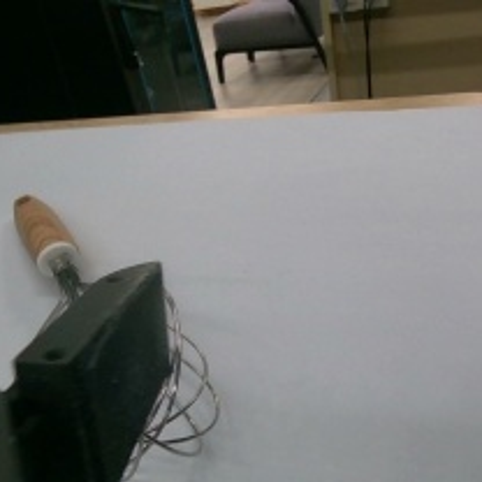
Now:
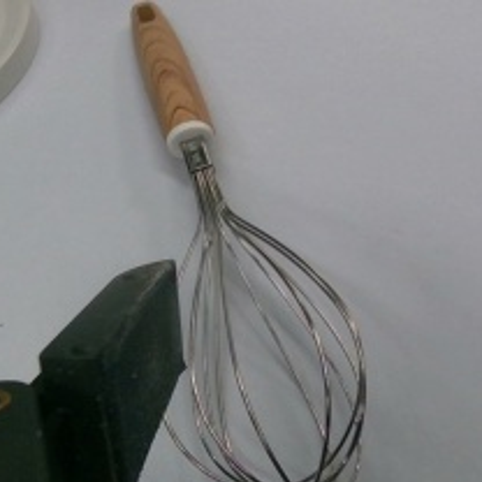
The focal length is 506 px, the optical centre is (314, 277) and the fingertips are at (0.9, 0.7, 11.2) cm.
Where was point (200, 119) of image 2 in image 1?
[64, 241]
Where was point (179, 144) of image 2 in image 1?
[48, 264]
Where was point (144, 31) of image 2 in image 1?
[21, 209]
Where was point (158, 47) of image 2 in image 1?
[30, 213]
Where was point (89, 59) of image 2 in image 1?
out of view
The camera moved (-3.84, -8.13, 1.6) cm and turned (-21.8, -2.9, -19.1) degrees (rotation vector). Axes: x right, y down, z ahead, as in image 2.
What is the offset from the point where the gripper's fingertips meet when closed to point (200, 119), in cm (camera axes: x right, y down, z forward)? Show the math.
Same point in image 1: (64, 241)
Lens distortion: small
Without the rotation = (64, 241) rotated by (21.8, 2.9, 19.1) degrees = (125, -51)
Shift in y = -51 − 119 = -170 px
Pixels from centre = -51 − 277 = -328 px
Depth = (focal length × move down − pixels from centre × move ahead) ÷ shift = (506 × (-8.13) − (-328) × 1.6) ÷ (-170) = (-4113.78 − (-524.8)) ÷ (-170) = -3588.98 ÷ (-170) = 21.1 cm
Right of the camera = (x − centre x) × depth ÷ focal length = (200 − 314) × 21.1 ÷ 506 = -4.8 cm
Down from the camera = (y − centre y) × depth ÷ focal length = (119 − 277) × 21.1 ÷ 506 = -6.6 cm
Offset = (right, down, depth) − fingertips = (-4.8, -6.6, 21.1) − (0.9, 0.7, 11.2) = (-5.7, -7.3, 9.9) cm
Between the fingers? no
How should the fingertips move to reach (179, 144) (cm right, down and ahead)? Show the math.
Same point in image 1: (48, 264)
Lens distortion: small
Without the rotation = (48, 264) rotated by (21.8, 2.9, 19.1) degrees = (104, -29)
Shift in y = -29 − 144 = -173 px
Pixels from centre = -29 − 277 = -306 px
Depth = (focal length × move down − pixels from centre × move ahead) ÷ shift = (506 × (-8.13) − (-306) × 1.6) ÷ (-173) = (-4113.78 − (-489.6)) ÷ (-173) = -3624.18 ÷ (-173) = 20.9 cm
Right of the camera = (x − centre x) × depth ÷ focal length = (179 − 314) × 20.9 ÷ 506 = -5.6 cm
Down from the camera = (y − centre y) × depth ÷ focal length = (144 − 277) × 20.9 ÷ 506 = -5.5 cm
Offset = (right, down, depth) − fingertips = (-5.6, -5.5, 20.9) − (0.9, 0.7, 11.2) = (-6.5, -6.2, 9.7) cm
Between the fingers? no
